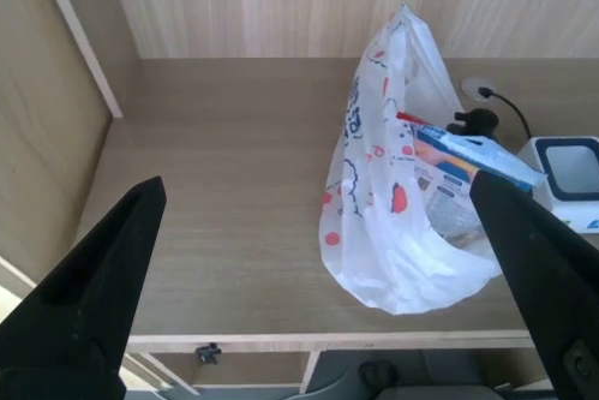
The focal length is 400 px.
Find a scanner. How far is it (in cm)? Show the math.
Pixel: (575, 180)
Endpoints: (553, 136), (597, 233)
Size in pixels = √((597 - 553)² + (233 - 136)²) = 107 px
Physical size ≈ 13.3 cm
Distance = focal length · physical size / size in pixels = 400 · 13.3 / 107 = 49.7 cm
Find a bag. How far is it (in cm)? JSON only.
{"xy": [388, 221], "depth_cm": 39.8}
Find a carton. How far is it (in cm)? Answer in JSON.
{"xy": [469, 159], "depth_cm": 40.0}
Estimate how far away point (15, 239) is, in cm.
42.3
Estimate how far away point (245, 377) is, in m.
0.98
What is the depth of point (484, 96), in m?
0.64
